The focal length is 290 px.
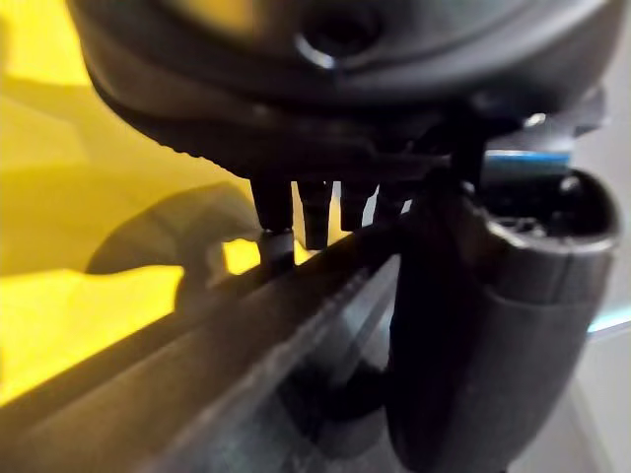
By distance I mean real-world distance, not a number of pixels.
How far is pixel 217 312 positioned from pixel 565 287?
0.207 feet

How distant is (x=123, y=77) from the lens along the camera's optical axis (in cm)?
4.8

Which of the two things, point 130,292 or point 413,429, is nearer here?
point 413,429

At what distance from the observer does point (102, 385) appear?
52 mm

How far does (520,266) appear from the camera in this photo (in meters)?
0.040

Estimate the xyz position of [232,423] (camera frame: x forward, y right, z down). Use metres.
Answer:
(0.048, -0.016, 0.027)

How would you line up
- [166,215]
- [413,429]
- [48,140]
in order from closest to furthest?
[413,429], [48,140], [166,215]

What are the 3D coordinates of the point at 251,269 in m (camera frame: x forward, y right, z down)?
(0.102, -0.027, 0.006)

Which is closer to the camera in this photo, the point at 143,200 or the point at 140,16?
the point at 140,16

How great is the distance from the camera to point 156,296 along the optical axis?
0.100 metres

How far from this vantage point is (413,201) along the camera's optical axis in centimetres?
6.4

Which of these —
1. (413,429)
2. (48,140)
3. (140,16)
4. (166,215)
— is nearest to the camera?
(140,16)

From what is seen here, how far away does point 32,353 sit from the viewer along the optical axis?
66 mm

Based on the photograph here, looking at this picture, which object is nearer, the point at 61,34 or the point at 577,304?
the point at 577,304

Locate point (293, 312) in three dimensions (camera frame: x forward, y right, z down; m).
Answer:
(0.063, -0.008, 0.013)

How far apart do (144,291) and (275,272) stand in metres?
0.043

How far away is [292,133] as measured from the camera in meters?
0.054

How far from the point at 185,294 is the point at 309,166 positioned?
2.92 inches

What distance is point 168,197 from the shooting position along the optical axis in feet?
0.404

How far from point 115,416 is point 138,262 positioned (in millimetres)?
65

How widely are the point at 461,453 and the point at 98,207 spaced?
11.8 centimetres

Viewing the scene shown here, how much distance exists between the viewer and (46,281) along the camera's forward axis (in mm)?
74

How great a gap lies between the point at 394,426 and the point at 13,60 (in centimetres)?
14.3
